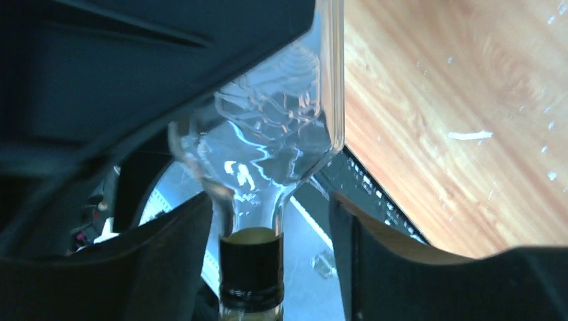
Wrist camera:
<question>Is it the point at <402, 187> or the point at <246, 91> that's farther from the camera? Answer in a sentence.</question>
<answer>When the point at <402, 187> and the point at <246, 91> are compared by camera distance, the farther is the point at <402, 187>.</answer>
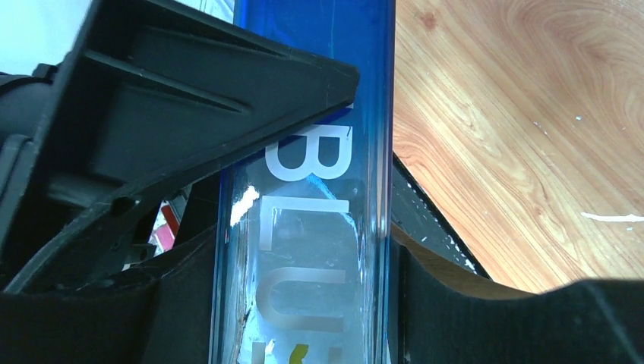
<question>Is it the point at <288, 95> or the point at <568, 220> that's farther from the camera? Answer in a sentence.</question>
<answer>When the point at <288, 95> and the point at <568, 220> are compared by camera distance, the farther is the point at <568, 220>.</answer>
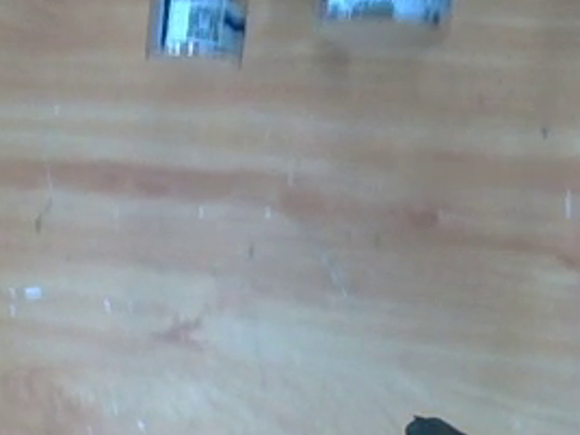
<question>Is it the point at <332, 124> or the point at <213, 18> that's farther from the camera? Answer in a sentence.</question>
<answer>When the point at <332, 124> and the point at <213, 18> are compared by camera distance, the farther is the point at <332, 124>.</answer>
